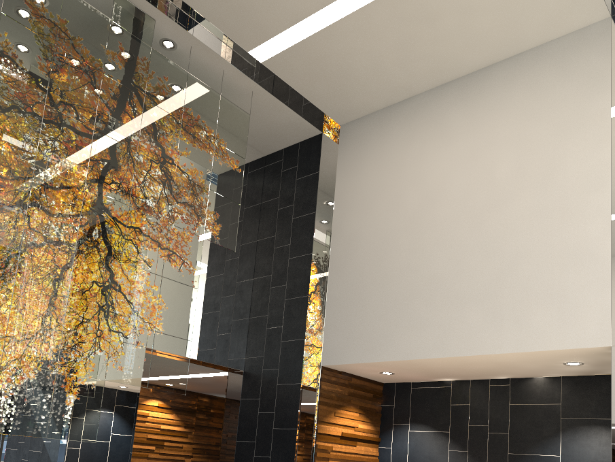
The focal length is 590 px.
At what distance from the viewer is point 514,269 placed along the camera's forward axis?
566 cm

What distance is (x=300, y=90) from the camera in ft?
24.5

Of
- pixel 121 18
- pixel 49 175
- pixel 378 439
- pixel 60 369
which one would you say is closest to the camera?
pixel 60 369

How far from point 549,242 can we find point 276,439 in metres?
3.83

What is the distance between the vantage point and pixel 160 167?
247 inches

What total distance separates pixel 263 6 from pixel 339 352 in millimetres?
3593

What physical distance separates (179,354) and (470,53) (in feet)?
14.2

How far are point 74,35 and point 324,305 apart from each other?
145 inches

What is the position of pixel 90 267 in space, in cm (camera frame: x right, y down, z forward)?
(-196, 33, 541)

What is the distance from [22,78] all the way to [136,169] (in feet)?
3.84

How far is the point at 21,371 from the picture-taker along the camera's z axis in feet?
15.5

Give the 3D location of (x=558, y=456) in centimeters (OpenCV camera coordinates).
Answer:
(270, 236, 586)

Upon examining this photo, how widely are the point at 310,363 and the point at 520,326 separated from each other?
2602mm

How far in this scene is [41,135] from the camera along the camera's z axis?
212 inches

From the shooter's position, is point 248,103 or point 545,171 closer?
point 545,171

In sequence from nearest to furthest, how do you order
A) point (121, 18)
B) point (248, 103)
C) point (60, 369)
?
point (60, 369), point (121, 18), point (248, 103)

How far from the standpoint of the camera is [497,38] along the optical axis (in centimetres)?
641

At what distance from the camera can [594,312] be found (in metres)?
5.01

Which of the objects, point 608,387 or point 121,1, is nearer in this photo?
point 608,387

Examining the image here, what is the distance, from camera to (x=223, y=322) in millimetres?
7617

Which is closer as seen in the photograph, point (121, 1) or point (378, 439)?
point (121, 1)

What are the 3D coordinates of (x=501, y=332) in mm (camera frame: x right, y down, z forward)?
(1851, 945, 5500)

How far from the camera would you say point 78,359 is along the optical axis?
5.10 meters
